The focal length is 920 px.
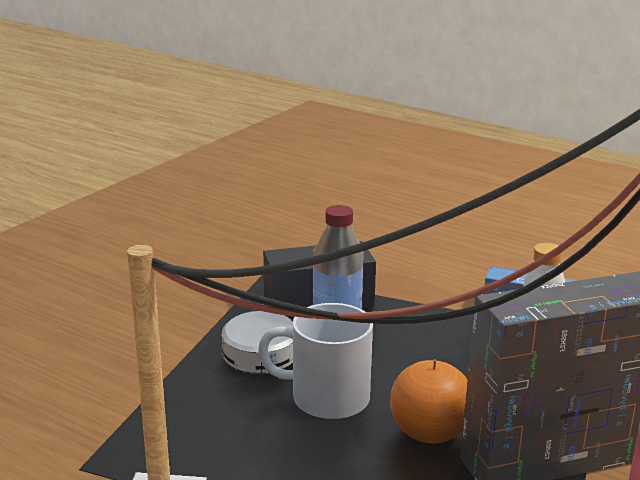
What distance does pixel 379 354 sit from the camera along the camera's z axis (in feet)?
3.42

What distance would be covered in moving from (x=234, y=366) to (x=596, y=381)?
1.270ft

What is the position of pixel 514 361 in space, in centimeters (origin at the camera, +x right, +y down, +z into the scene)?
(16.3, 10.2, 77.6)

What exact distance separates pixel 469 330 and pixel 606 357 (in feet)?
0.96

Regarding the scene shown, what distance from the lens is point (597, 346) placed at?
0.80 metres

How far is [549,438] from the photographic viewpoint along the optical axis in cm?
82.7

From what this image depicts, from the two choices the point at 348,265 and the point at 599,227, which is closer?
the point at 348,265

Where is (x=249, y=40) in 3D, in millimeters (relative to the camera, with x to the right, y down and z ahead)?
(-335, -948, 4393)

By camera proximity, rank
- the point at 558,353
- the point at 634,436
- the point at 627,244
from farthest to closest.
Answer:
the point at 627,244 > the point at 634,436 > the point at 558,353

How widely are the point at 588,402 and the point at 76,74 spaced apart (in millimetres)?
3933

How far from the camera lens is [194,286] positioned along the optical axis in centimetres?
70.3

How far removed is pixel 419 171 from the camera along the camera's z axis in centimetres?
155.7

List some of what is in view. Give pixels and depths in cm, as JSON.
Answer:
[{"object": "mug", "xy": [326, 365], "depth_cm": 90.6}]

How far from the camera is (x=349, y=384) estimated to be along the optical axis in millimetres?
920

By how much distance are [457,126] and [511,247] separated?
8.222 ft

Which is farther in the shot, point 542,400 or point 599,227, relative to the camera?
point 599,227

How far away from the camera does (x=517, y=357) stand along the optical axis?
2.545ft

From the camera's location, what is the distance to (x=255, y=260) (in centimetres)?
125.3
